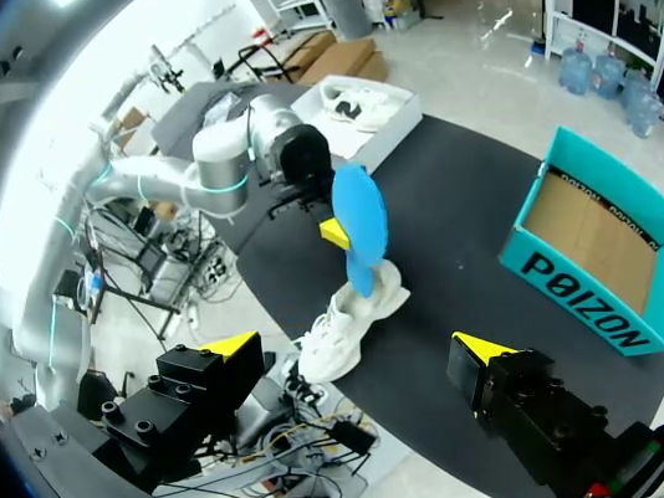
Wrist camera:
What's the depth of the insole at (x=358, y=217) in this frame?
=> approximately 24.7 cm
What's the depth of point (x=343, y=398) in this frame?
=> approximately 107.4 cm
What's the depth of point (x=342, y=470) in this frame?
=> approximately 86.1 cm
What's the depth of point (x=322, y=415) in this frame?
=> approximately 107.4 cm
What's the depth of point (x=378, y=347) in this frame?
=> approximately 49.6 cm
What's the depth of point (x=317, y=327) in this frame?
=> approximately 47.9 cm
